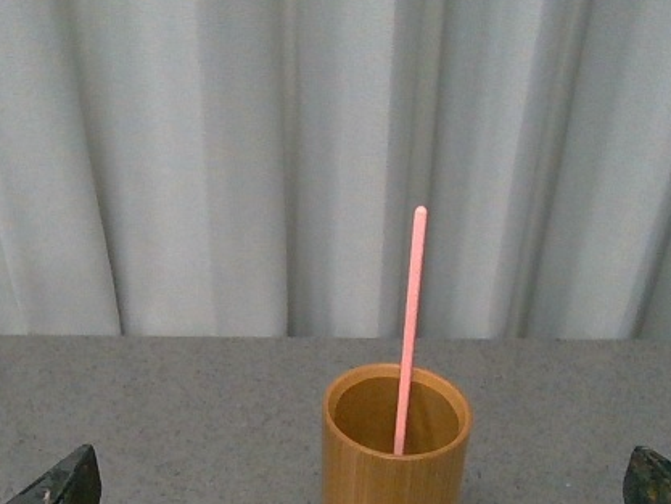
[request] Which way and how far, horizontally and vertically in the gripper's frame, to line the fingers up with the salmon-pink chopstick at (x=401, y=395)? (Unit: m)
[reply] Right: 0.053 m and down: 0.159 m
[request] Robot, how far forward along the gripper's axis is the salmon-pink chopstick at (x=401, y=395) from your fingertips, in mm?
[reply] About 229 mm
